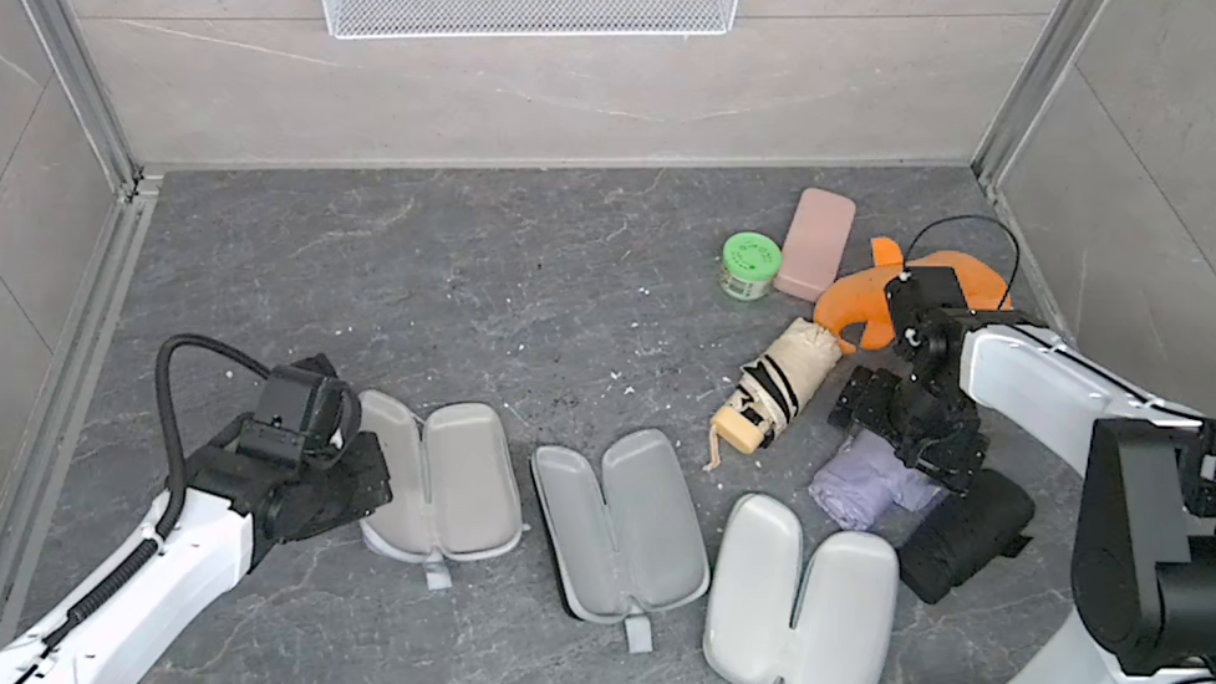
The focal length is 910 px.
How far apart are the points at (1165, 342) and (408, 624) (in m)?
0.850
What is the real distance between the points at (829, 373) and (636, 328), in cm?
21.9
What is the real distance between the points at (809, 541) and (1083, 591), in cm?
39.6
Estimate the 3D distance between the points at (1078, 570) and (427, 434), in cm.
59.7
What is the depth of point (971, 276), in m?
1.007
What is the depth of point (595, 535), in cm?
90.1
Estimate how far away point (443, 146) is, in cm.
124.1
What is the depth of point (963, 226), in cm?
117.9
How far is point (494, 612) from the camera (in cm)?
86.2
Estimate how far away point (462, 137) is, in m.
1.231
